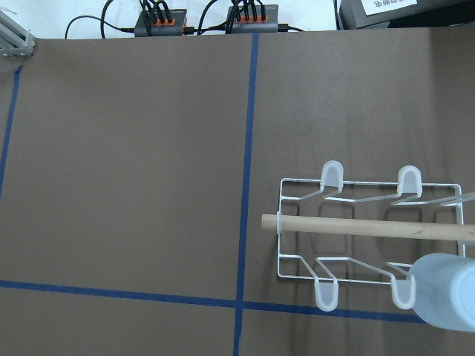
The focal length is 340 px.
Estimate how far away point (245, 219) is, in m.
0.481
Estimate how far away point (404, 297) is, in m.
0.291
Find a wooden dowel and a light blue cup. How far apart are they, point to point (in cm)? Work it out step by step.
Wooden dowel: at (302, 224), depth ~ 29.9 cm
Light blue cup: at (444, 276), depth ~ 29.9 cm
Offset in the image plane ~ 13.2 cm
Depth offset = 29.9 - 29.9 = 0.0 cm
Total distance = sqrt(offset in the image plane**2 + depth offset**2) = sqrt(13.2**2 + 0.0**2) = 13.2 cm
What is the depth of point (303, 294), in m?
0.452
